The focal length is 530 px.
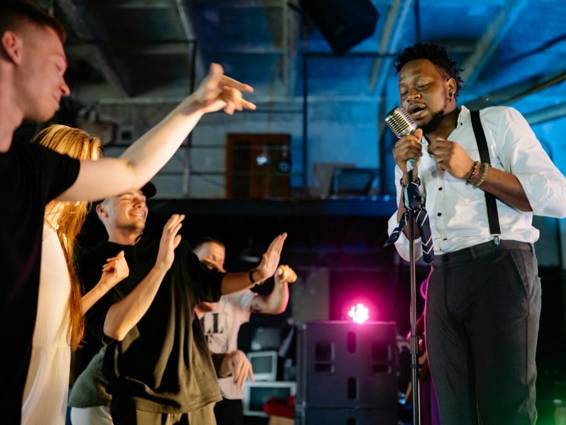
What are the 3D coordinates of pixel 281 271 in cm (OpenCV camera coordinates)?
(-1, 30, 268)

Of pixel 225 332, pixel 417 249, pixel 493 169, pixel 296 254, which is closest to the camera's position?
pixel 493 169

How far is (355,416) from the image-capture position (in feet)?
13.5

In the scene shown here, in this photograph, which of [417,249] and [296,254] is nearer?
[417,249]

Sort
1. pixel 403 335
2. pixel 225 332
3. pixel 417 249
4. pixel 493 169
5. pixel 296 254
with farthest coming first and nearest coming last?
pixel 296 254
pixel 403 335
pixel 225 332
pixel 417 249
pixel 493 169

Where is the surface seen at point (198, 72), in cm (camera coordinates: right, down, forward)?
(-164, -271, 1031)

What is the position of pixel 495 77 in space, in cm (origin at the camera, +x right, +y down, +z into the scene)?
(400, -254, 1007)

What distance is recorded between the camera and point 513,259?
1715 mm

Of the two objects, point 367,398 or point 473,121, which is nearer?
point 473,121

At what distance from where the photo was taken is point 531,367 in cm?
165

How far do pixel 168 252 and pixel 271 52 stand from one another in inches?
326

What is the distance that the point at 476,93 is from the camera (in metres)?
10.4

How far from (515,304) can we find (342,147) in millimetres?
9725

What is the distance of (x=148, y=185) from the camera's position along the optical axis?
8.93 ft

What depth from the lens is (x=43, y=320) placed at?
167 centimetres

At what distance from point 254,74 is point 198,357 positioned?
9.33 meters

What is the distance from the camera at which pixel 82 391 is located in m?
2.39

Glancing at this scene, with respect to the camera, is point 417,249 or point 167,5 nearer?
point 417,249

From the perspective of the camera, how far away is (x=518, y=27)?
342 inches

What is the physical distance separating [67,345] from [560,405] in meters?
4.26

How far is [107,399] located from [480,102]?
498 cm

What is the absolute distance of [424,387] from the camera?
335 cm

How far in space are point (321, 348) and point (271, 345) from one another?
446cm
